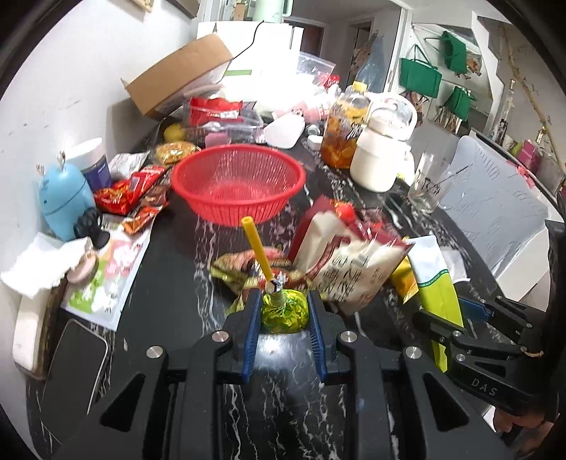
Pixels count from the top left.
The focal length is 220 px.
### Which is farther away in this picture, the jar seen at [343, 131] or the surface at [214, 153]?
That's the jar seen at [343, 131].

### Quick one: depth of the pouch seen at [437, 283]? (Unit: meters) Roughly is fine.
I'd say 0.15 meters.

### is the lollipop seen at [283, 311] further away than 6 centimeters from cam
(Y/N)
Y

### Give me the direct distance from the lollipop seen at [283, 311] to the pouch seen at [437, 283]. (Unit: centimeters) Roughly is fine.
Somewhere around 14 centimeters.

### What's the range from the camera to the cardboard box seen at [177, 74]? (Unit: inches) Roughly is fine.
I'd estimate 12 inches.

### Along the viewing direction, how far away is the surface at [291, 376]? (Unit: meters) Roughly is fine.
0.16 meters or so.

